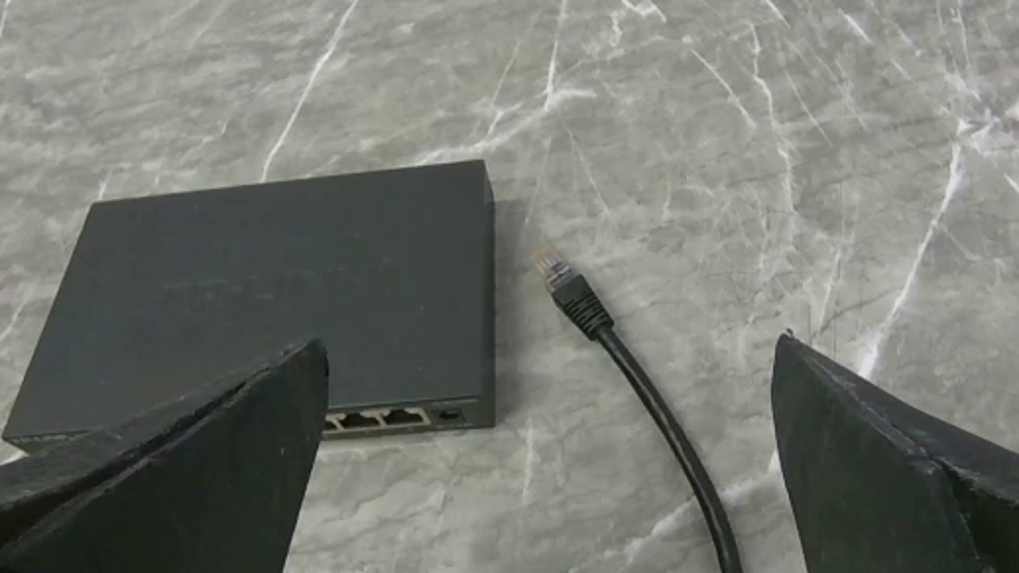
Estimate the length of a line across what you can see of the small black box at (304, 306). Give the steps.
Real span ≈ 16.0 cm
Endpoints: (46, 324), (491, 293)
Span in the image = sqrt((491 - 46)^2 + (324 - 293)^2) = 446 px
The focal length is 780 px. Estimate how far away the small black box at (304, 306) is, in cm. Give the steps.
Depth = focal length * real span / span in the image = 780 * 16.0 / 446 = 28.0 cm
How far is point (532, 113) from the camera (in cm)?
34.5
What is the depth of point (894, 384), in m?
0.26
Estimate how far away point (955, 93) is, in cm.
32.9
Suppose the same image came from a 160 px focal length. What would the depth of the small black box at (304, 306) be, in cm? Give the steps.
Depth = focal length * real span / span in the image = 160 * 16.0 / 446 = 5.7 cm
